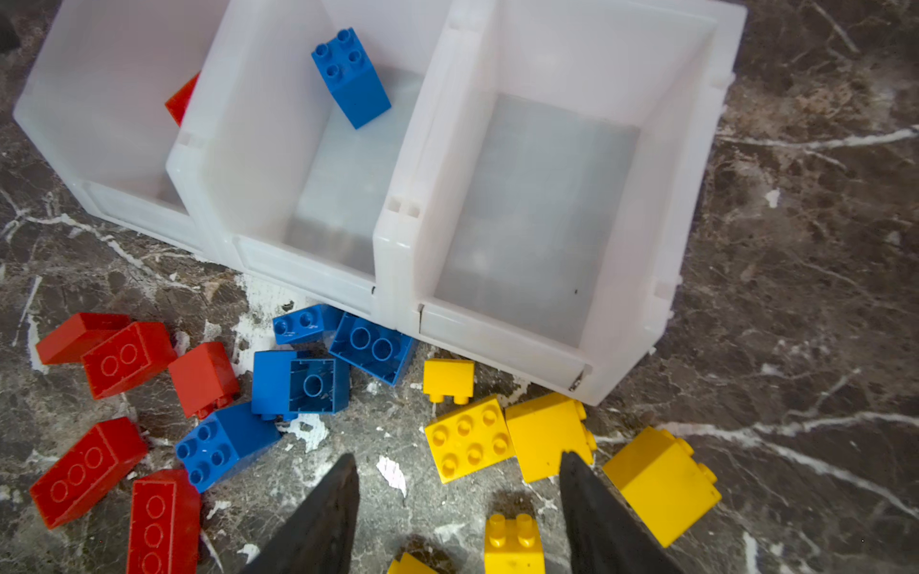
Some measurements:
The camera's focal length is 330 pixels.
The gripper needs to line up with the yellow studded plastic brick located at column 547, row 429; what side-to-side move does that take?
Right: 2.0 inches
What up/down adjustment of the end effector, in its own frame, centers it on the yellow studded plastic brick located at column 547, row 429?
Down: 2.2 inches
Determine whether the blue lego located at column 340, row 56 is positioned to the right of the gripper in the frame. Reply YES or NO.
NO
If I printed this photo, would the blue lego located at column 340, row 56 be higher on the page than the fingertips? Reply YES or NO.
YES
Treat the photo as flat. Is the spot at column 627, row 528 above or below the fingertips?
Below
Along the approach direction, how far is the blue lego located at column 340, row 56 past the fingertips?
7.2 inches
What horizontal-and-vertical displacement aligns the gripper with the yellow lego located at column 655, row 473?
Right: 4.1 inches and down: 2.7 inches
